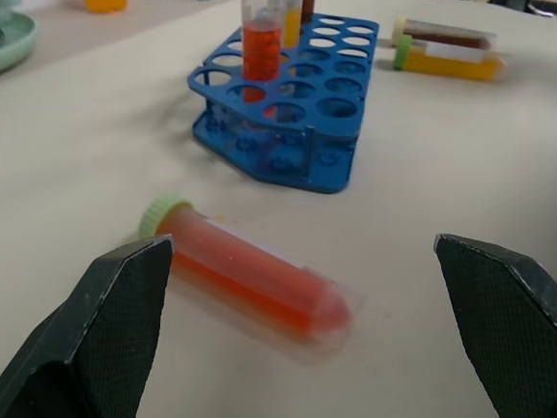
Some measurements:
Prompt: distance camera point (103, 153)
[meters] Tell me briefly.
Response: From the viewpoint of this photo, point (103, 153) is 0.27 meters away.

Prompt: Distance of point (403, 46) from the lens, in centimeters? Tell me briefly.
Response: The depth of point (403, 46) is 40 centimeters.

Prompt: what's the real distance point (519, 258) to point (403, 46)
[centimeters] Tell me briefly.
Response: From point (519, 258) to point (403, 46) it is 38 centimeters.

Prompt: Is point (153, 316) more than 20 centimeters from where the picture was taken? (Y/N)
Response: N

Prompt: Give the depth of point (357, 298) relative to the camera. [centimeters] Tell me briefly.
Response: The z-distance from the camera to point (357, 298) is 19 centimeters.

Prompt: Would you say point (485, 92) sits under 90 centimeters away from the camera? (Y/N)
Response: Y

